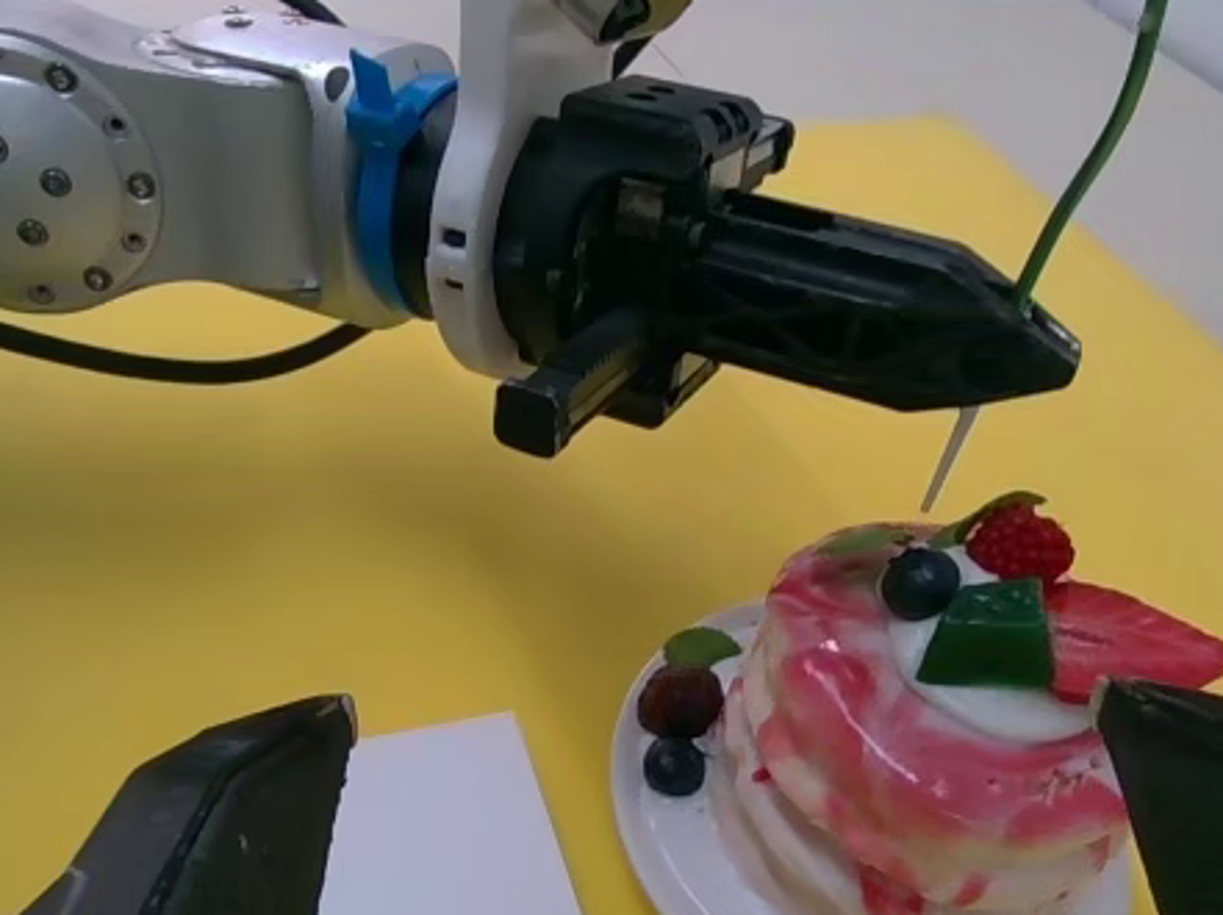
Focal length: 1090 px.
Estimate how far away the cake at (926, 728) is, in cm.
19.7
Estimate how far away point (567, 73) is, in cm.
19.7
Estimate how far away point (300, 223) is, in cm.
22.3
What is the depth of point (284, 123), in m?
0.211
